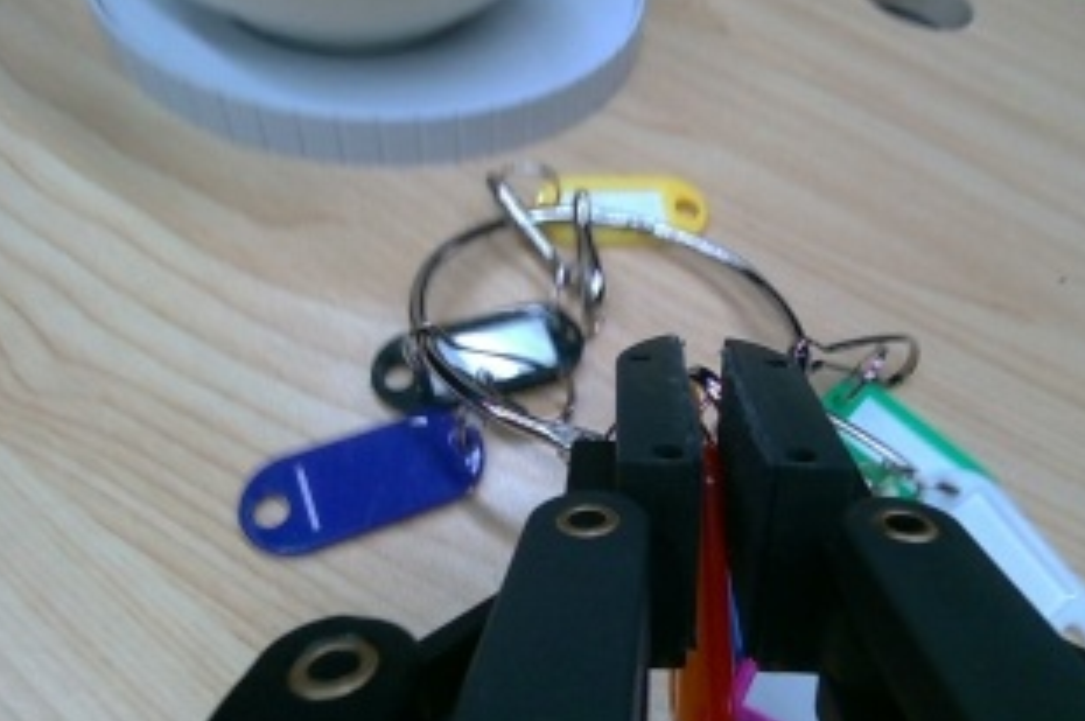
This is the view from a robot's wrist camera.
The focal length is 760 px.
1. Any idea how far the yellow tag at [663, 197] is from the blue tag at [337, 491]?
11.8 centimeters.
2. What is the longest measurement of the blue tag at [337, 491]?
4.7 centimeters.
